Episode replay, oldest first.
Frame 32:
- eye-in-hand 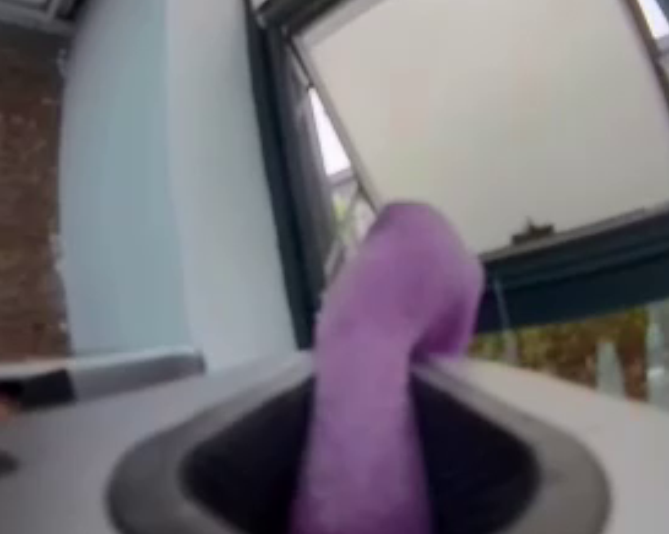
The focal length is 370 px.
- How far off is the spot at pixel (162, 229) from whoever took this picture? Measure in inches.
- 26.2 inches.
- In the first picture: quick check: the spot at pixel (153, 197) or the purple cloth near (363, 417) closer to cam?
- The purple cloth near (363, 417).
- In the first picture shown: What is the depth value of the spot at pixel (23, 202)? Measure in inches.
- 45.8 inches.
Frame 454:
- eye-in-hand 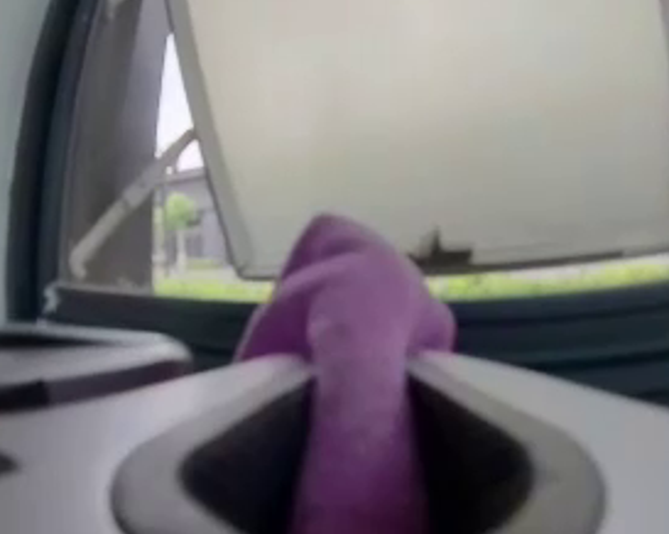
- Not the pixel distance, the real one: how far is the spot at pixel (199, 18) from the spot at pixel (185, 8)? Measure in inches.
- 1.4 inches.
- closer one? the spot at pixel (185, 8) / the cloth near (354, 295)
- The cloth near (354, 295).
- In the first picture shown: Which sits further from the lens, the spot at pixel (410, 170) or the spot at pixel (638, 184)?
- The spot at pixel (410, 170).
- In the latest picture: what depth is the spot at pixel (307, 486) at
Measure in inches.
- 3.7 inches.
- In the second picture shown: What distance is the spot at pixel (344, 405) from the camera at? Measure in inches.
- 3.8 inches.
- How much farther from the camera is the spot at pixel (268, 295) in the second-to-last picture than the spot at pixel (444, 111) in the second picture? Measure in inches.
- 12.7 inches.
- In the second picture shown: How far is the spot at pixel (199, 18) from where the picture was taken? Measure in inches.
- 21.3 inches.
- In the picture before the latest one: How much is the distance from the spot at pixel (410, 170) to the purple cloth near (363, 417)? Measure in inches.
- 34.2 inches.
